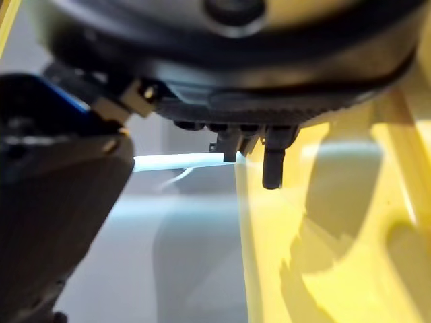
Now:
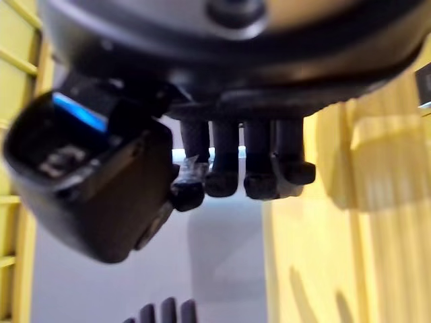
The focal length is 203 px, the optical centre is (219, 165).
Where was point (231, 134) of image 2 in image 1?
moved
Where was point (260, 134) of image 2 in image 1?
moved
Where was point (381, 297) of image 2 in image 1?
out of view
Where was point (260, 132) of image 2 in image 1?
moved
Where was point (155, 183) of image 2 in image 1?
on the gripper
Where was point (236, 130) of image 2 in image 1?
moved
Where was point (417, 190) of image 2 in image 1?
out of view
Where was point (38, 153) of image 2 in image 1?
on the gripper
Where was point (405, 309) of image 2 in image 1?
out of view
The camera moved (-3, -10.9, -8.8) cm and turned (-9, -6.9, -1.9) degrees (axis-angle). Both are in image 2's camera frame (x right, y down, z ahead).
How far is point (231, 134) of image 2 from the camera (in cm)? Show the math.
Match in image 1: it moved, so can't triangulate
Depth ≈ 9.8 cm
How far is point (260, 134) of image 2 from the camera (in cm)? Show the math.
Match in image 1: it moved, so can't triangulate
Depth ≈ 9.8 cm
